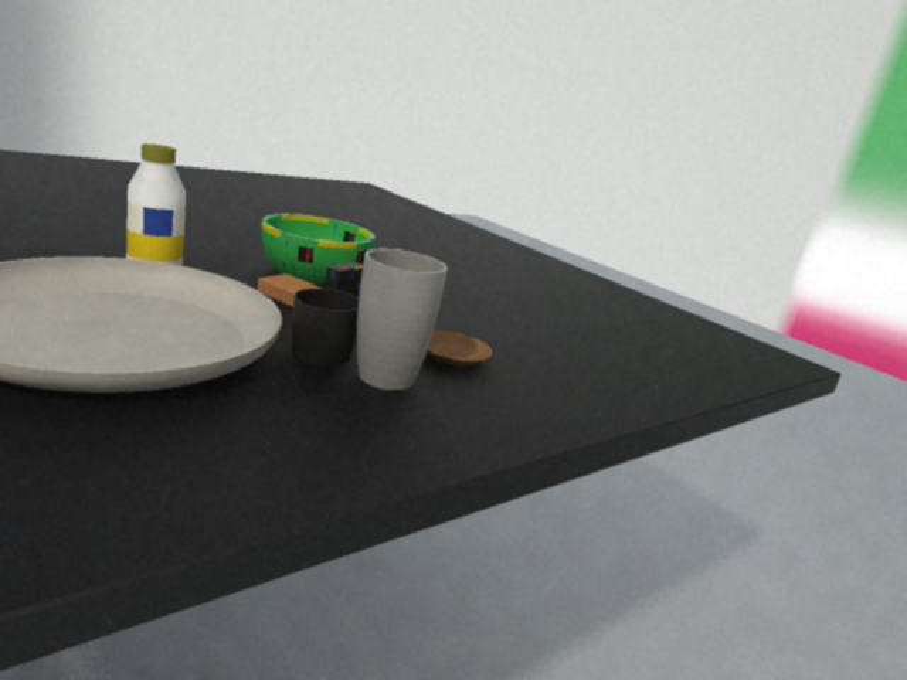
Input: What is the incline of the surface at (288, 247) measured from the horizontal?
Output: 83°
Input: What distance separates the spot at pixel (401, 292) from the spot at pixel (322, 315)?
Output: 7.9 centimeters
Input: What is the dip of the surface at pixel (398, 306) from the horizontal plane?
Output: 88°
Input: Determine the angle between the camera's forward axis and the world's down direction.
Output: 70°
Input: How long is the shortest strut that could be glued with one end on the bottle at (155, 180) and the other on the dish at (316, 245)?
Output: 9.8 centimeters
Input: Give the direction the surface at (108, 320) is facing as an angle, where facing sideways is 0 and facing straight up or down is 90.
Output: 90°
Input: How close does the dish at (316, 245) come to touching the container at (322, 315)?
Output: 15.6 centimeters
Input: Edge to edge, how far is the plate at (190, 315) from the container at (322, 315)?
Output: 0.9 centimeters
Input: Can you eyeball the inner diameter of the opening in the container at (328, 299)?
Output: 5.5 centimeters
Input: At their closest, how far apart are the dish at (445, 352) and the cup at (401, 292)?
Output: 3.3 centimeters
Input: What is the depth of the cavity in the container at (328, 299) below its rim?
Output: 4.7 centimeters
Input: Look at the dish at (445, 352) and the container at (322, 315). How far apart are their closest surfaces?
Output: 6.3 centimeters
